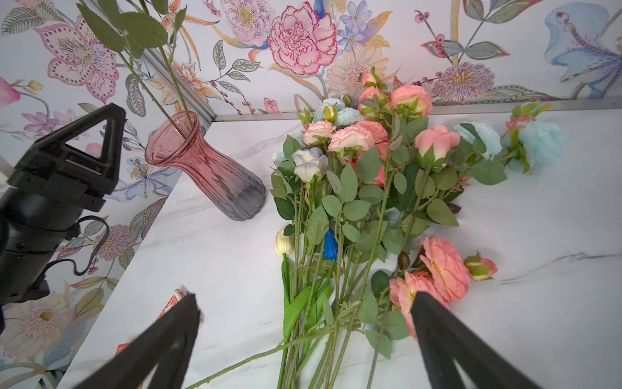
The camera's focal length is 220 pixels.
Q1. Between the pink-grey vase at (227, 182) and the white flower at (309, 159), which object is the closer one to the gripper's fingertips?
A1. the white flower

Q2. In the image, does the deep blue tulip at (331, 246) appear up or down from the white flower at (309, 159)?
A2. down

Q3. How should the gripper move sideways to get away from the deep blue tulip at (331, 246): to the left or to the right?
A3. left

